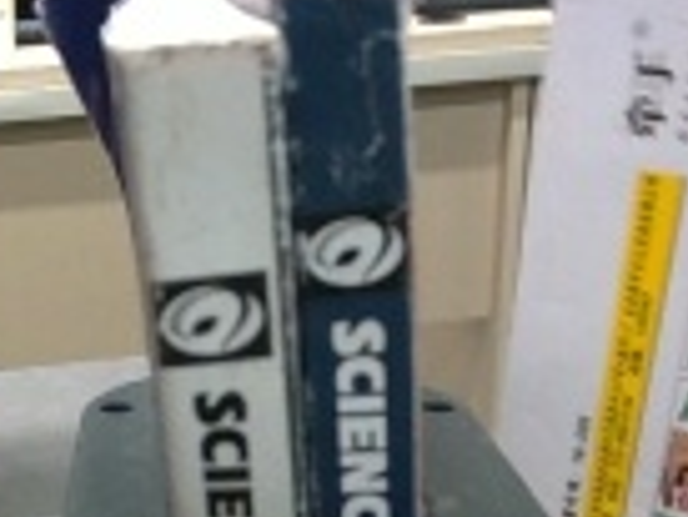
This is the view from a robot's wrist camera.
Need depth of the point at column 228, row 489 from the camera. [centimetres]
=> around 6.9cm
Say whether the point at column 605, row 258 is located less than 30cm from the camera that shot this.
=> yes
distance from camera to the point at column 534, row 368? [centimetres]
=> around 25.9cm
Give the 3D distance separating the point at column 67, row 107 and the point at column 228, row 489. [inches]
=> around 53.6in
